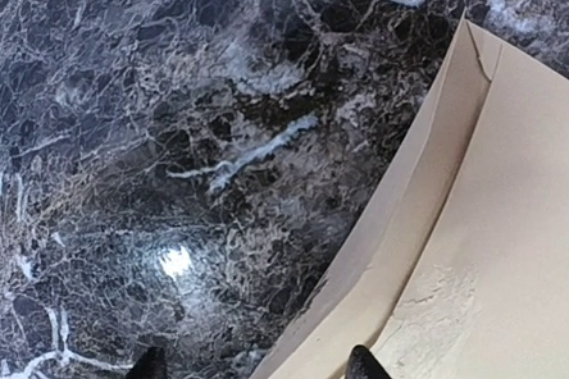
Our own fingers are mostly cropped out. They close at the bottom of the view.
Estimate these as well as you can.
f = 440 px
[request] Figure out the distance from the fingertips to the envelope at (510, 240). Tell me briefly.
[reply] Around 9 centimeters to the envelope.
